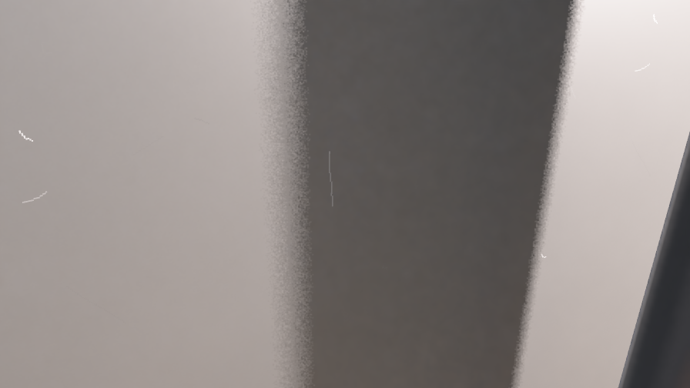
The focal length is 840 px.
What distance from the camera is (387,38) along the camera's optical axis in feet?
0.758

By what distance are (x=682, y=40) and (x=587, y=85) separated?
4.0cm

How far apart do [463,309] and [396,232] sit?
0.052 meters

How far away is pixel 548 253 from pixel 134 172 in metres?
0.163

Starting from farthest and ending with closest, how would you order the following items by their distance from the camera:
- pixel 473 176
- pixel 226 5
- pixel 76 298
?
pixel 473 176 → pixel 76 298 → pixel 226 5

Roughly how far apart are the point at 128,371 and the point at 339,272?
7.1cm

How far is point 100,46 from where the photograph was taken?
196 millimetres

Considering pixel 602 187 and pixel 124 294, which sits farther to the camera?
pixel 602 187

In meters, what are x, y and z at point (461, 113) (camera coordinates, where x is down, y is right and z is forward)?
(-0.025, 0.036, 0.257)

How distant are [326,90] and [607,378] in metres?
0.218

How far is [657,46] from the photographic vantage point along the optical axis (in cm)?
28.1

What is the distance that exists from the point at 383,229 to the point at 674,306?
0.291 ft

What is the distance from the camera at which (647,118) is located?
29.7 cm

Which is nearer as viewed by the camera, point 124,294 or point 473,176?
point 124,294

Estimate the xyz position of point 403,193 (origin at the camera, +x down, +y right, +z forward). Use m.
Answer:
(0.000, 0.018, 0.263)

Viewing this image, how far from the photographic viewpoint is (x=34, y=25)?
187mm

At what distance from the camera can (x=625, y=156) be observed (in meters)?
0.302

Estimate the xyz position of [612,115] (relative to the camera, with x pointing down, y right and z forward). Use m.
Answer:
(-0.027, 0.092, 0.288)

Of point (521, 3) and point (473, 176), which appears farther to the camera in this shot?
point (473, 176)

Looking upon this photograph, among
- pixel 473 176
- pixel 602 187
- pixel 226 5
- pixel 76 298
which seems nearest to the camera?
pixel 226 5

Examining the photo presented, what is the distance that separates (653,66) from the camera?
28.5 centimetres

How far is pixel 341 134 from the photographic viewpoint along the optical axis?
24.0cm

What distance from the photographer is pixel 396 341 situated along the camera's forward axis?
0.973 ft
